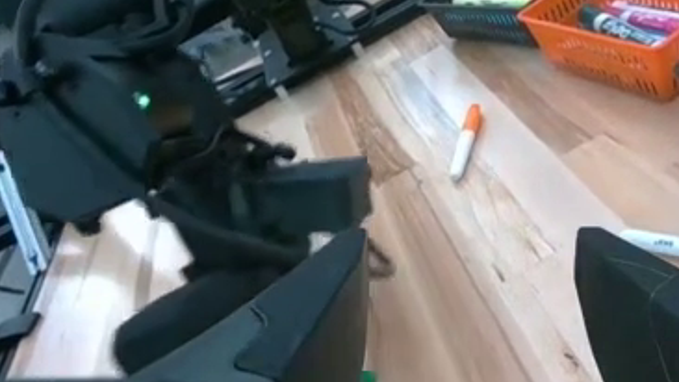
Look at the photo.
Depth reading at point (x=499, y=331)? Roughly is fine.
Approximately 338 mm.

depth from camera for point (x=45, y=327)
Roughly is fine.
Approximately 600 mm.

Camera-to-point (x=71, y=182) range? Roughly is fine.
Approximately 264 mm.

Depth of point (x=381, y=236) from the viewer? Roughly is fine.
Approximately 455 mm.

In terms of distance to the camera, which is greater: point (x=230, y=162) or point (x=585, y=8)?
Point (x=585, y=8).

